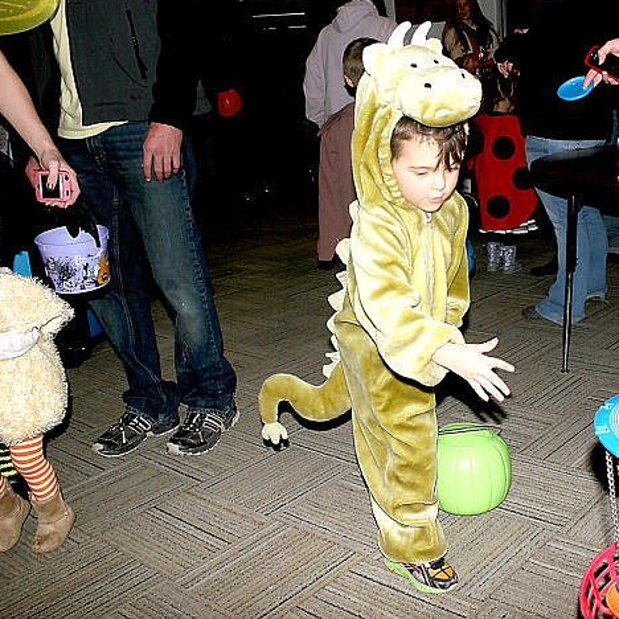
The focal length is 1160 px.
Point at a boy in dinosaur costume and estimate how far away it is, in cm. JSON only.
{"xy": [402, 296], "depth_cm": 214.1}
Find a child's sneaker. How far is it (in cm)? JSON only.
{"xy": [427, 574], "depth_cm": 236.0}
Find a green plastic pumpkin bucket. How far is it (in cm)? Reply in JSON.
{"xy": [471, 468], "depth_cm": 256.5}
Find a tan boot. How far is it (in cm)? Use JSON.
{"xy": [7, 519], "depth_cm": 260.1}
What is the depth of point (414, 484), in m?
2.312
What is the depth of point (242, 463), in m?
2.959
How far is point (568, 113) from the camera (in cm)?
373.2
